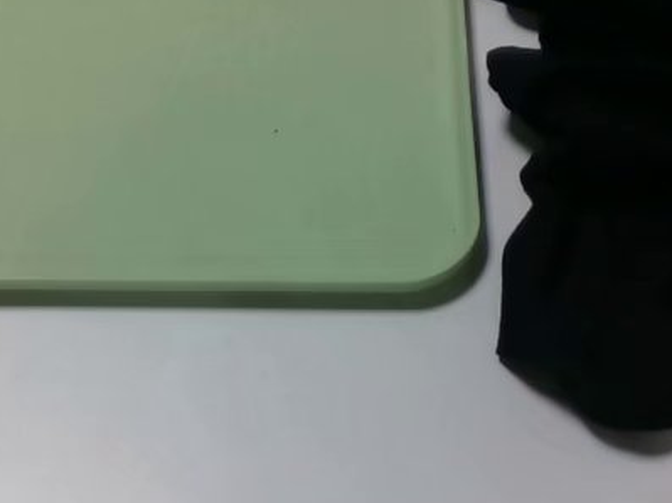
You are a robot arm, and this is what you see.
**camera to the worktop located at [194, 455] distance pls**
375 millimeters

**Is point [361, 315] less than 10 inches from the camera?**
no

